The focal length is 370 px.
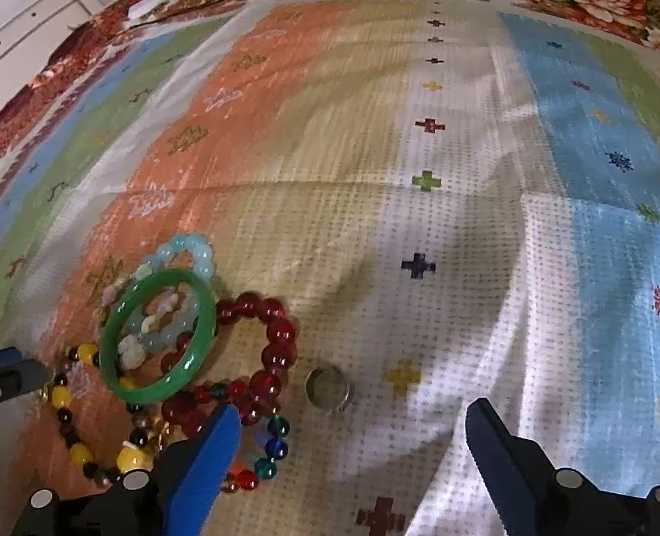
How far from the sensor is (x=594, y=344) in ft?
0.435

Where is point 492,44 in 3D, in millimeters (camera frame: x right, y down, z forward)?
(161, -242, 305)

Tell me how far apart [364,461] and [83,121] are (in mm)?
495

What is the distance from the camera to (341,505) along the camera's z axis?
11.9 cm

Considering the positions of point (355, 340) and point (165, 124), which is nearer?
point (355, 340)

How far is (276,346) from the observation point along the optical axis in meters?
0.154

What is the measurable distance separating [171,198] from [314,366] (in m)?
0.163

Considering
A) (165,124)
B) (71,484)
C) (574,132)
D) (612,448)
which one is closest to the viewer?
(612,448)

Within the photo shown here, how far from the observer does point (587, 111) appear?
228mm

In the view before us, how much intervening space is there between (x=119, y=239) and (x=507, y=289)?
241 millimetres

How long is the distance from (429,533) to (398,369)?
0.225 ft

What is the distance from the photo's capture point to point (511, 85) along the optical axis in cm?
25.4

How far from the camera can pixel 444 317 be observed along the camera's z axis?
6.01 inches

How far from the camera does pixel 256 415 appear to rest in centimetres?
14.0

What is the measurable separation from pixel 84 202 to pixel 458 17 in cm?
45.3

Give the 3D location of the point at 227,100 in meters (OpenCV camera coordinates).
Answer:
(-0.094, -0.154, 0.300)

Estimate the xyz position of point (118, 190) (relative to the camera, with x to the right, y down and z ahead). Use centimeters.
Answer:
(-17.1, -6.8, 25.7)

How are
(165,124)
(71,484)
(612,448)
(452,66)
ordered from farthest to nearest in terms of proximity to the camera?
(165,124) → (452,66) → (71,484) → (612,448)

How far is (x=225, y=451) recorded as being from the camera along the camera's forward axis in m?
0.092

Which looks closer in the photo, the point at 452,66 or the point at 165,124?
the point at 452,66

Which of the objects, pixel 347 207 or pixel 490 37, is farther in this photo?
pixel 490 37

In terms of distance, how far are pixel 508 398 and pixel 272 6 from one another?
59.2 cm

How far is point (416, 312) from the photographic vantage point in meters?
0.157
